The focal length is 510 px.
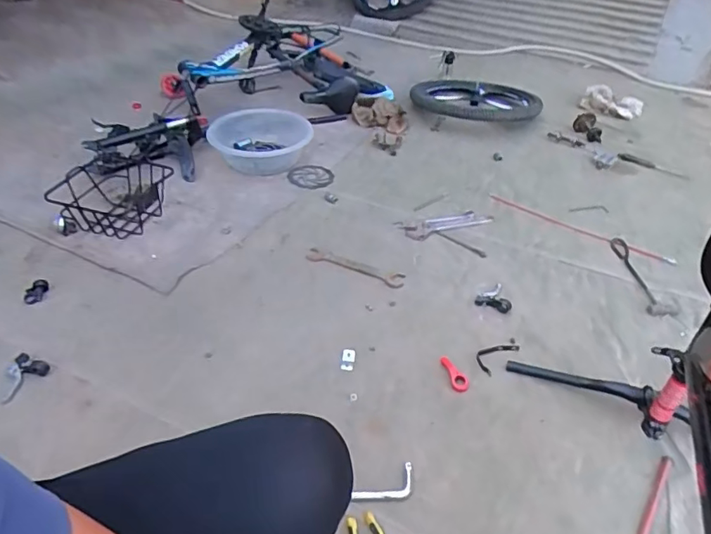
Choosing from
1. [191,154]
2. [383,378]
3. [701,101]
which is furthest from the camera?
[701,101]

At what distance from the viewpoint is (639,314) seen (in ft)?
3.887

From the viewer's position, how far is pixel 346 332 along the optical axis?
1.134 metres

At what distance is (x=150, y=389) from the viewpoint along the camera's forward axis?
3.255 feet

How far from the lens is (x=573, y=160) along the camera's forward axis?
1734 millimetres

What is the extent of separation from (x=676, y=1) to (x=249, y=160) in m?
1.894

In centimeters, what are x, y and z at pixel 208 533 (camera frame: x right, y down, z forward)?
(-11.7, 21.1, 40.1)

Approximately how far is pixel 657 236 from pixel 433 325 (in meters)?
0.742

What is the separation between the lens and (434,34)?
8.070ft

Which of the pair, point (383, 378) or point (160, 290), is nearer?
point (383, 378)

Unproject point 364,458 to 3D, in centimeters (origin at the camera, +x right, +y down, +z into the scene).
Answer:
(1.6, 33.7, 89.2)

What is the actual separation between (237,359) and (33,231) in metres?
0.775

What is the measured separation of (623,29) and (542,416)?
1902 millimetres

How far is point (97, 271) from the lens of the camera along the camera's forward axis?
128.9 centimetres

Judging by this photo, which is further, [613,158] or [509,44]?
[509,44]

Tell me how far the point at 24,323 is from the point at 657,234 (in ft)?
5.311

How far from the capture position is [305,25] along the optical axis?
2.454 m

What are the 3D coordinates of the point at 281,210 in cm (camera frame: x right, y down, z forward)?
(-22.0, -16.7, 151.0)

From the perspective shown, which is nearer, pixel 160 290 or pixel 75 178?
pixel 160 290

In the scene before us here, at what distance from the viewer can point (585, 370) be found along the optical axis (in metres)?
1.061

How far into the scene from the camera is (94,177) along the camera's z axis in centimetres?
156.9

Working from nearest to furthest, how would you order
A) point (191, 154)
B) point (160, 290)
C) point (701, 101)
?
point (160, 290) → point (191, 154) → point (701, 101)

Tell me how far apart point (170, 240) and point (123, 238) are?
0.125m
